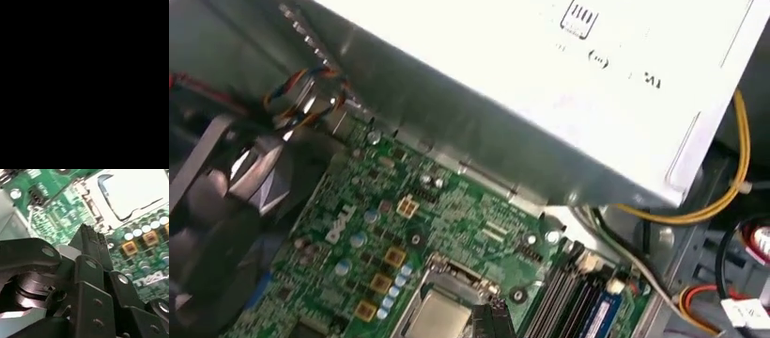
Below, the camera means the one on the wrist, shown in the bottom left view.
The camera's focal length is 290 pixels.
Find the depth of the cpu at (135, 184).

around 21.4 centimeters

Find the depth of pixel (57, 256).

around 11.8 centimeters

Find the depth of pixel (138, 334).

around 9.0 centimeters

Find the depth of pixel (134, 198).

around 21.9 centimeters

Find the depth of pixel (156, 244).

around 24.4 centimeters

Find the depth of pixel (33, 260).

around 10.5 centimeters

